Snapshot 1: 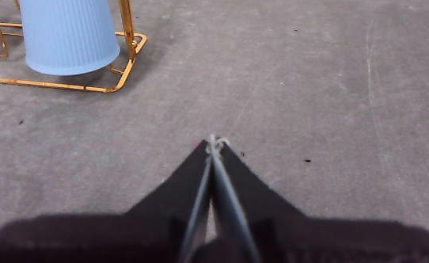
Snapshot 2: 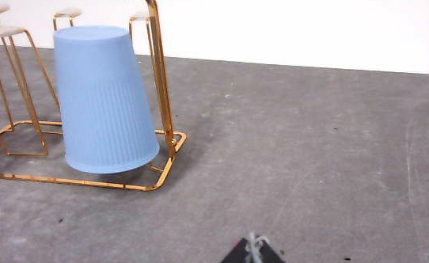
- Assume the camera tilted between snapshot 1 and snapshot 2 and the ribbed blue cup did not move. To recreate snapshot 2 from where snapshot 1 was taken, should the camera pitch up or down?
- Up.
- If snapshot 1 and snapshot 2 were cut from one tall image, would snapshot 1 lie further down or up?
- Down.
